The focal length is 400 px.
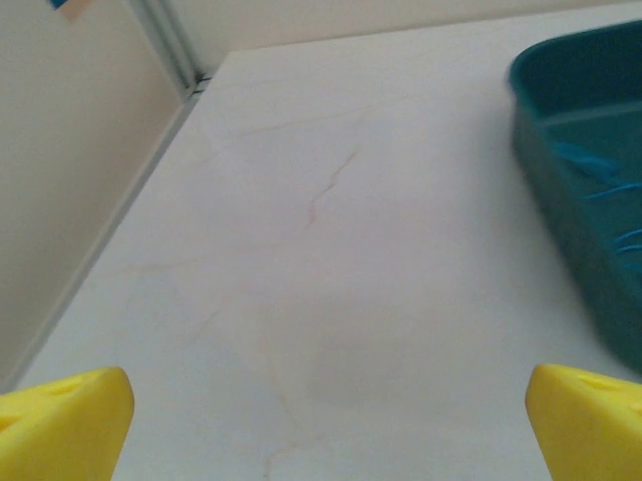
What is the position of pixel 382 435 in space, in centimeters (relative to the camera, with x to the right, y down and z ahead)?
(3.2, 10.2, 20.4)

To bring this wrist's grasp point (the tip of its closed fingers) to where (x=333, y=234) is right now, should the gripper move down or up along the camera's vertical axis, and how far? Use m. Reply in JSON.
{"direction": "up", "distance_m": 0.039}

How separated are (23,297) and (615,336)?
42.8 centimetres

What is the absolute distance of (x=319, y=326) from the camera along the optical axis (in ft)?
0.823

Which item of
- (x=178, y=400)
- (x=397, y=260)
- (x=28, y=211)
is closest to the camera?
(x=178, y=400)

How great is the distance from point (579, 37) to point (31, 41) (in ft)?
1.458

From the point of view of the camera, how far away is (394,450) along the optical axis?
0.199m

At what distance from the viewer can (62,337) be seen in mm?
288

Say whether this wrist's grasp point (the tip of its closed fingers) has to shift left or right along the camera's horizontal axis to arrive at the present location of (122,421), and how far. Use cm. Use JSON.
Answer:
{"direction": "left", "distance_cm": 4.8}

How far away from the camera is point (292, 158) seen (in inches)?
14.18

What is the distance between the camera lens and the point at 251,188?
0.347m

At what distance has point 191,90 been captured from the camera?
54.4cm

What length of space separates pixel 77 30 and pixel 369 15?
1.036ft

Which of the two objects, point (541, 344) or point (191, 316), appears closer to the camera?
point (541, 344)

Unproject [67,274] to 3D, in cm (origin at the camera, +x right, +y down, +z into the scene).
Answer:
(-24.3, 3.3, 37.4)

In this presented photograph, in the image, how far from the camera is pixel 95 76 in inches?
16.25

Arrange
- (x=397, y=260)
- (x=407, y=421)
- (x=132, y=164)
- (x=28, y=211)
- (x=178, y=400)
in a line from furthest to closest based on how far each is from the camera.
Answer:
(x=132, y=164) > (x=28, y=211) > (x=397, y=260) > (x=178, y=400) > (x=407, y=421)

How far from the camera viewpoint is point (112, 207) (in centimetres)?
43.2

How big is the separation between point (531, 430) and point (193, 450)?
7.03 inches

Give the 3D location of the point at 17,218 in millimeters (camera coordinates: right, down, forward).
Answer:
(-259, -18, 332)

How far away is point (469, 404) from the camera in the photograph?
205 mm

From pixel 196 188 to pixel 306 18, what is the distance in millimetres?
270

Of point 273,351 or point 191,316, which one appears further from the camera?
point 191,316

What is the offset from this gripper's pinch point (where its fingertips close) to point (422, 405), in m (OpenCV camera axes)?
(0.052, 0.053, 0.116)

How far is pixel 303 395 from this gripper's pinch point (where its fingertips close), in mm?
144

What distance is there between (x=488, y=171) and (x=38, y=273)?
1.289 feet

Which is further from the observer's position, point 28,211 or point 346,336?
point 28,211
